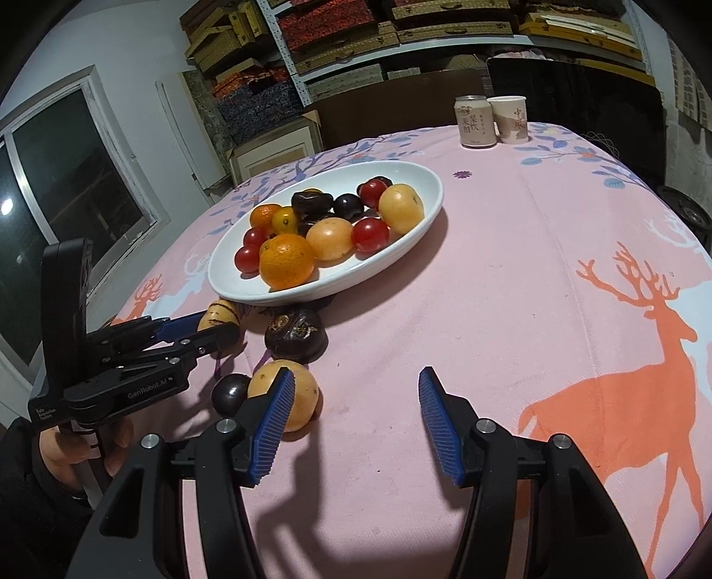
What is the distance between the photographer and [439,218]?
0.253 metres

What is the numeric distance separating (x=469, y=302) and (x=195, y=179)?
1686 millimetres

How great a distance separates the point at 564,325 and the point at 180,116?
1851 mm

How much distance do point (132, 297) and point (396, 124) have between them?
1.263 m

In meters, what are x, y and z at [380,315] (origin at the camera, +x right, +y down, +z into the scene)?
(0.016, 0.008, 0.189)

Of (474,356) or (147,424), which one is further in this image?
(147,424)

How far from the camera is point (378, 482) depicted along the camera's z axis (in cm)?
11.2

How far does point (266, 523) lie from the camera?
0.107 m

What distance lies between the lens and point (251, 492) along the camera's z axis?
122 mm

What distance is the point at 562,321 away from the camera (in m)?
0.135

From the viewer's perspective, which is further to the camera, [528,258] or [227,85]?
[227,85]

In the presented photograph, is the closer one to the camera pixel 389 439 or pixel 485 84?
pixel 389 439

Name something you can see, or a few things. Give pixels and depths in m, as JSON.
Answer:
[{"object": "smooth yellow fruit", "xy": [303, 397], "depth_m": 0.136}]

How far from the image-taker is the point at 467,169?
32.2 centimetres

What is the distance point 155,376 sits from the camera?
11.8cm

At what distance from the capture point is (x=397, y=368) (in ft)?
0.511

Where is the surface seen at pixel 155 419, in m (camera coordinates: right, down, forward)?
(-0.182, 0.103, 0.180)

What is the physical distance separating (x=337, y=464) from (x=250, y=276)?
20.7 cm
